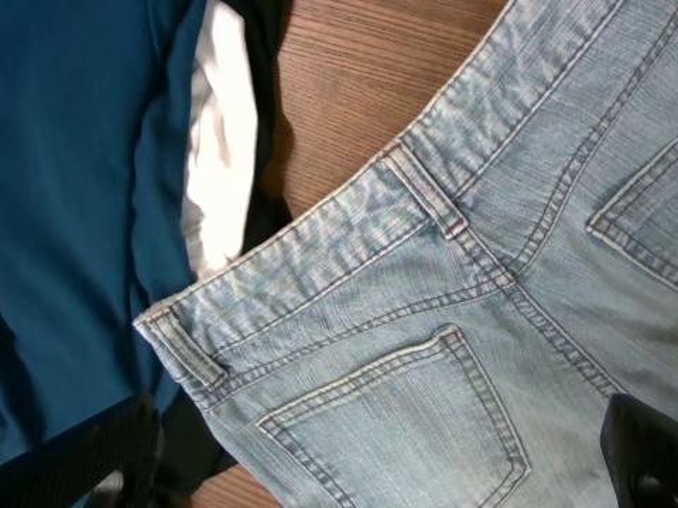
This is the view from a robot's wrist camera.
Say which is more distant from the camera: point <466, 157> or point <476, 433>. point <476, 433>
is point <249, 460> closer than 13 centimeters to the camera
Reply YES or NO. NO
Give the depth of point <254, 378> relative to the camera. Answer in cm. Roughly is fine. 27
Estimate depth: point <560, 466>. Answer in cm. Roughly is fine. 26
